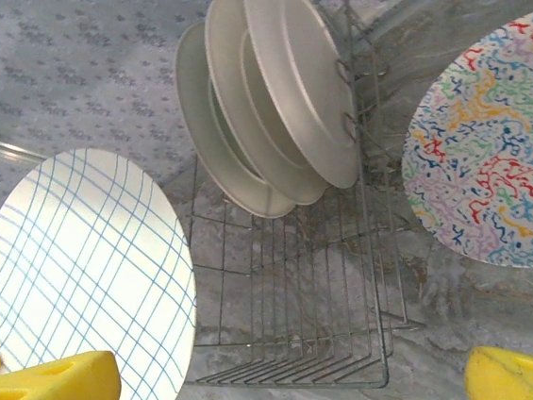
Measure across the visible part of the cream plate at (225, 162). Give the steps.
Actual size ≈ 20.7 cm
Edges: (178, 45), (265, 216)
Size in the image = √((265 − 178)² + (216 − 45)²) = 192 px
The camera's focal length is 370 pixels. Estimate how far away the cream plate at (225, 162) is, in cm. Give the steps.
Depth = focal length × actual size ÷ size in the image = 370 × 20.7 ÷ 192 = 39.9 cm
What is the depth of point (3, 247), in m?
0.343
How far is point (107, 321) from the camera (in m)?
0.298
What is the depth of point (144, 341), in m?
0.279
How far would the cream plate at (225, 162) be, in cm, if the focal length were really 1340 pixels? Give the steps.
Depth = focal length × actual size ÷ size in the image = 1340 × 20.7 ÷ 192 = 144.5 cm
